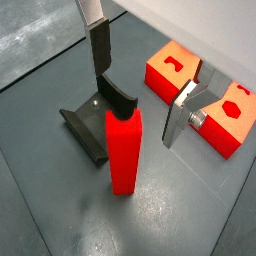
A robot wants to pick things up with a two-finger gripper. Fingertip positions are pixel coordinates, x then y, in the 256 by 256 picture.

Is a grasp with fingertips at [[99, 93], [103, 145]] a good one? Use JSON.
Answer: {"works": false, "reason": "finger_hits_object"}

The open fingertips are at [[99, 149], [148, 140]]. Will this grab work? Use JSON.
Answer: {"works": true}

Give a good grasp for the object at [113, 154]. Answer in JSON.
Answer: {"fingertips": [[93, 123], [156, 161]]}

